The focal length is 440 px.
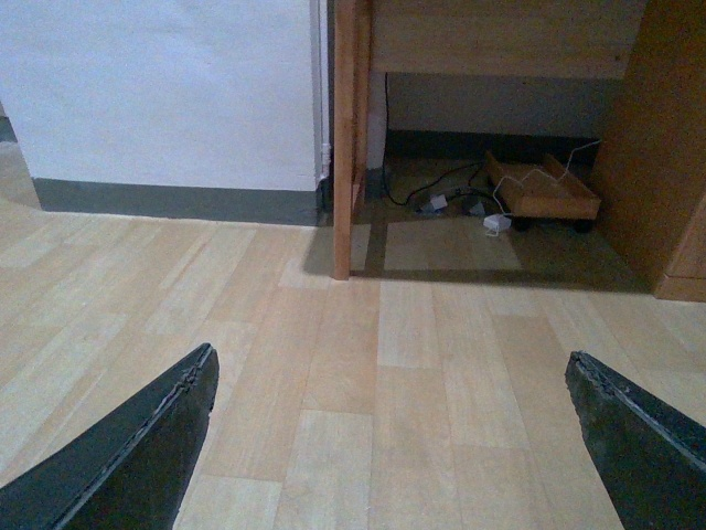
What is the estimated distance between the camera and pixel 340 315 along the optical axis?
0.951 metres

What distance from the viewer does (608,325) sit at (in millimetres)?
942

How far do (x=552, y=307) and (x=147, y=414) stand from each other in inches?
41.04

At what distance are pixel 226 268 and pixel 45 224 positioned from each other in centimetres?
61.2

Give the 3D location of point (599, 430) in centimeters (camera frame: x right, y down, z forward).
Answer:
(5.0, 3.2, 8.8)

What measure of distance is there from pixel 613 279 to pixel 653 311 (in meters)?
0.138

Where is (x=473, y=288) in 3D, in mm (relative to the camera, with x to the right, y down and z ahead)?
(289, 42, 1051)

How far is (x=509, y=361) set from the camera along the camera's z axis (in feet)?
2.752

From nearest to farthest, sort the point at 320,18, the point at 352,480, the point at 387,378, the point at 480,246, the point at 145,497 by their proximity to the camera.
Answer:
1. the point at 145,497
2. the point at 352,480
3. the point at 387,378
4. the point at 320,18
5. the point at 480,246

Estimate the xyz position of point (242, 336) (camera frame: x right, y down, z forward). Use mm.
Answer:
(-222, 131, 887)

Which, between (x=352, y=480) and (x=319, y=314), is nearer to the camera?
(x=352, y=480)

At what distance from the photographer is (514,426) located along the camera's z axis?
0.709 metres

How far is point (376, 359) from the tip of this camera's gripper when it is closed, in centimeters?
75.1

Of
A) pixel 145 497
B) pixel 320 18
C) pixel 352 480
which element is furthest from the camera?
pixel 320 18

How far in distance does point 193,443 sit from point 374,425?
657 millimetres

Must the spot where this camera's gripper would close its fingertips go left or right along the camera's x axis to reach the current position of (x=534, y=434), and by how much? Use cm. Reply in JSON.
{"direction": "right", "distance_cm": 28.1}

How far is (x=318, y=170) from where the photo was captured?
3.667ft

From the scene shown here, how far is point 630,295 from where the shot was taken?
104.1 centimetres

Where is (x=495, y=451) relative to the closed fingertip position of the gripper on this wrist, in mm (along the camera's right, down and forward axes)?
(210, 253, 567)

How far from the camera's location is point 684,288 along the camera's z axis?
1.006 m

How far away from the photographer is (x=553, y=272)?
1127 mm

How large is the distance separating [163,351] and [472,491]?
59.9 cm

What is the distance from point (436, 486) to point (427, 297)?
46.8cm

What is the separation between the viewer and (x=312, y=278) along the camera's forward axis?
1068 millimetres

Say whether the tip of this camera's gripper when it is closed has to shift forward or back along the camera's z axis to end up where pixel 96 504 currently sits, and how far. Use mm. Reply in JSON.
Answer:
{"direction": "back", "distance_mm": 41}

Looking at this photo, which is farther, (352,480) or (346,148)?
(346,148)

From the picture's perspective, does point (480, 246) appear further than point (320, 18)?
Yes
